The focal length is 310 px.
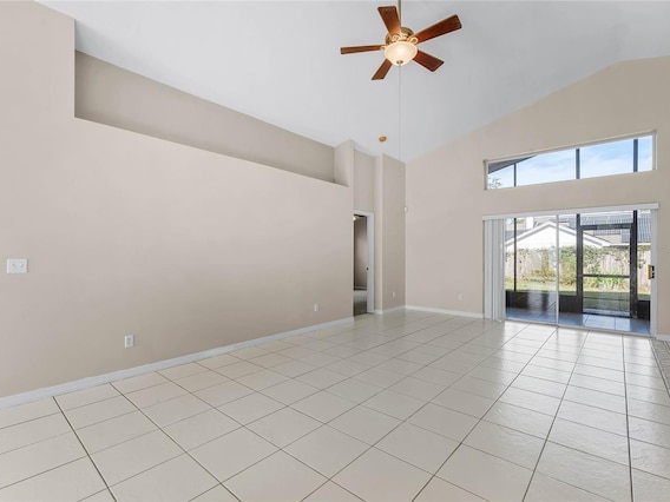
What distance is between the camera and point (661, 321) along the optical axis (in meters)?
4.95

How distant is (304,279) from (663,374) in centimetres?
469

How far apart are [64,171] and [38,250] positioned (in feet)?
2.60

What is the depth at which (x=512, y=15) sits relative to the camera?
3.82m

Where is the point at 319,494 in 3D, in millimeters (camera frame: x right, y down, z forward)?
(-91, 1357, 1745)

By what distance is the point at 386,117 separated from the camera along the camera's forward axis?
5.69 metres

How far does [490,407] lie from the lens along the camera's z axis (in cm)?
278

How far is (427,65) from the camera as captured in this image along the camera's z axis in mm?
3431

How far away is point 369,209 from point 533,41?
378cm

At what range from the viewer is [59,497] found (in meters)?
1.71

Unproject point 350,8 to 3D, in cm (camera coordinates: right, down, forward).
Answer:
(17, -270, 349)

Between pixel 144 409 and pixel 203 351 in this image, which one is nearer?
pixel 144 409

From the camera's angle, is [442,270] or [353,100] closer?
[353,100]

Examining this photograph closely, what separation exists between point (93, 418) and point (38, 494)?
2.88 ft

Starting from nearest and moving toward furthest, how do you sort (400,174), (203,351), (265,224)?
(203,351)
(265,224)
(400,174)

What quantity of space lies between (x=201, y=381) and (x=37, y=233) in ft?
6.86

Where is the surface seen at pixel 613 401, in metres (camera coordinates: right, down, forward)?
(2.56, 1.39, 2.92)

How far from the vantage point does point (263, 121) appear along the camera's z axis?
5.06 meters

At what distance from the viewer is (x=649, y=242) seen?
5.15m

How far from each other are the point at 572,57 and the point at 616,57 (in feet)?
2.75

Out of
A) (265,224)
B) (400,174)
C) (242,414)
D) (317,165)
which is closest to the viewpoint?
(242,414)

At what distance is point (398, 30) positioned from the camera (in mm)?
2844

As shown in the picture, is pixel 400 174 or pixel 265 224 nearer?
pixel 265 224
